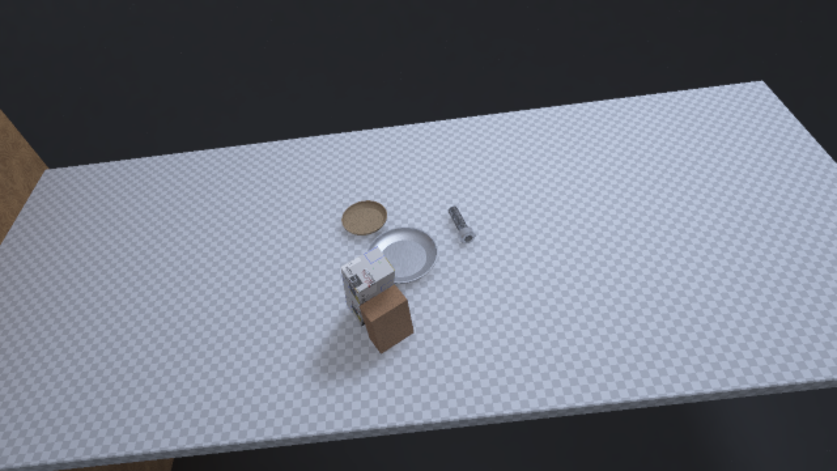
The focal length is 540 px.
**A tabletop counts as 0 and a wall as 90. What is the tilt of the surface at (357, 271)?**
around 16°

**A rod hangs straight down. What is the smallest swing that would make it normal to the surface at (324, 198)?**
around 0°

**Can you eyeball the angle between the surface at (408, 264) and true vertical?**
around 90°

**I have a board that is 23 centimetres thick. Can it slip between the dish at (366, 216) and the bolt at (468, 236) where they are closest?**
no

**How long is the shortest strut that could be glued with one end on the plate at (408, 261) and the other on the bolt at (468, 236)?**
around 4 centimetres

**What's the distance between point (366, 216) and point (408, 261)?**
around 15 centimetres

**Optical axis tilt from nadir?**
around 42°

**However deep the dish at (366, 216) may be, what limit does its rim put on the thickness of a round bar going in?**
around 9 centimetres

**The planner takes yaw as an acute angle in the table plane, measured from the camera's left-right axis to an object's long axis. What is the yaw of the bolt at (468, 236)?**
around 71°

